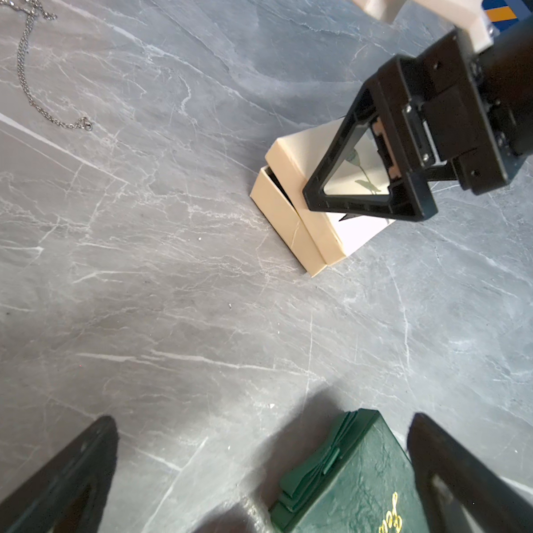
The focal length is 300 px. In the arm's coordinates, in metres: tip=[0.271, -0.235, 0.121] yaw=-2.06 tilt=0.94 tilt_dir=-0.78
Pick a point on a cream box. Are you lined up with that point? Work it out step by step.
Cream box: pixel (282, 230)
Going straight down, the gripper lands at: (203, 416)
Gap right in the picture ≈ 0.052 m
Gap up in the picture ≈ 0.126 m
Picture right, in the arm's axes = (cos(yaw), sin(yaw)) = (cos(-2.06), sin(-2.06)) = (-0.470, -0.883)
Picture up, in the arm's axes = (-sin(yaw), cos(yaw)) = (0.883, -0.470)
Move = gap right × picture right + gap up × picture up = 0.052 × (-0.470, -0.883) + 0.126 × (0.883, -0.470) = (0.087, -0.105) m
Target = tip + move = (0.271, -0.235) + (0.087, -0.105) = (0.358, -0.340) m
Length of the move = √(0.087² + (-0.105)²) = 0.136 m
Lined up (within 0.02 m)? 0.136 ≥ 0.02, so no
